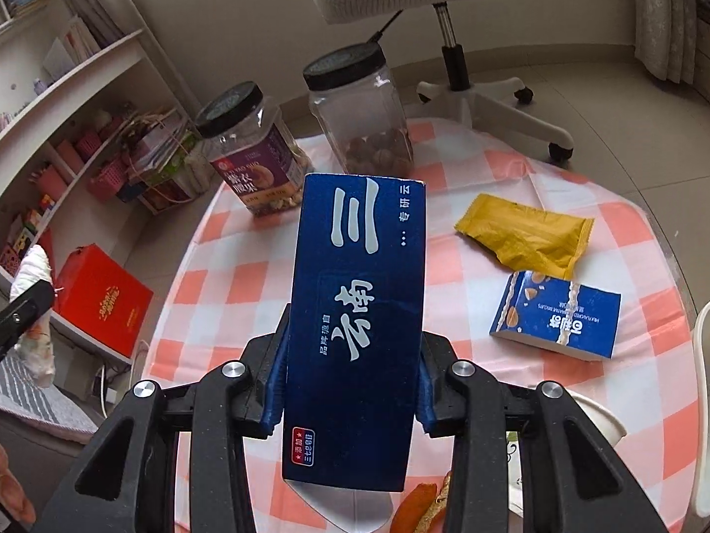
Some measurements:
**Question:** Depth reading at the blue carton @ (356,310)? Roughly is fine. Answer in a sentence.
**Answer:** The camera depth at the blue carton @ (356,310) is 9 centimetres.

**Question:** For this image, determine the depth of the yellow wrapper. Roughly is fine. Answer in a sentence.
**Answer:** The distance from the camera to the yellow wrapper is 24 centimetres.

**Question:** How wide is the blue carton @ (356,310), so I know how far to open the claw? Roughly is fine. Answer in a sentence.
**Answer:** The true width of the blue carton @ (356,310) is 4 centimetres.

